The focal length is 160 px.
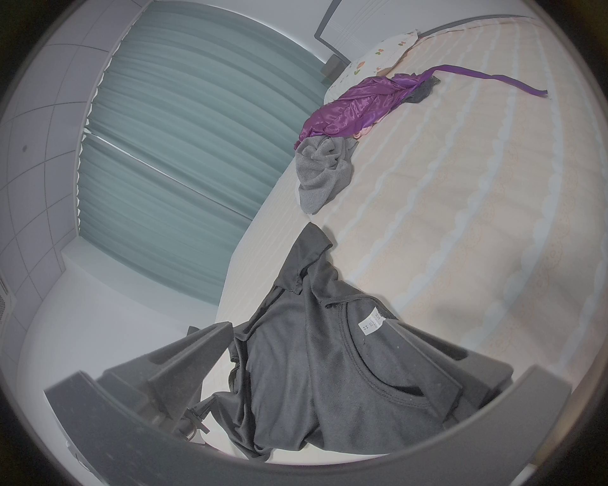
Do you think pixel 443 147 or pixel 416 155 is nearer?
pixel 443 147

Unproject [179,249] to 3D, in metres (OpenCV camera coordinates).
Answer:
(-1.557, 0.071, 1.750)

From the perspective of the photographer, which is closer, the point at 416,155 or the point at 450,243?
the point at 450,243

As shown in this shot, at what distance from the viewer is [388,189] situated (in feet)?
0.78

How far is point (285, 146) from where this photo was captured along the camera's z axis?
1397mm

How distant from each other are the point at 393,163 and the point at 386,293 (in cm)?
22.0

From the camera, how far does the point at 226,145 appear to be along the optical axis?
1.28 meters

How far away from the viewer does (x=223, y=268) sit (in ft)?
6.65

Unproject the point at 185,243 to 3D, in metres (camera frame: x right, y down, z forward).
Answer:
(-1.432, -0.004, 1.727)

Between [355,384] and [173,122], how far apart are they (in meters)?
1.99

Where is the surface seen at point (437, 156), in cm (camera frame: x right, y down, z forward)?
(19.0, -12.4, 17.6)

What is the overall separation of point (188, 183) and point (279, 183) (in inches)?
40.89

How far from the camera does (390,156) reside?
0.26m

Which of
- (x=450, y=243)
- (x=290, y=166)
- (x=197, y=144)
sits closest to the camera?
(x=450, y=243)

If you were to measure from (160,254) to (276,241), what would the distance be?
2.15 m

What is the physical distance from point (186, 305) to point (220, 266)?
0.94m

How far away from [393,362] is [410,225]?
15.6cm

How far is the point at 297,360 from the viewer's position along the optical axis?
214 mm

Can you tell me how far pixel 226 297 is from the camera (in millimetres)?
922

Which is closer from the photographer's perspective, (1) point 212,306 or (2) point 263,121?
(2) point 263,121

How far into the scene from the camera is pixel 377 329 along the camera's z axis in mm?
159

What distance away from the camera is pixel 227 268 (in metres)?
2.04

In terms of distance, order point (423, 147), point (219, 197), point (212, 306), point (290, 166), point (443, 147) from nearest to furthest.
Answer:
1. point (443, 147)
2. point (423, 147)
3. point (290, 166)
4. point (219, 197)
5. point (212, 306)
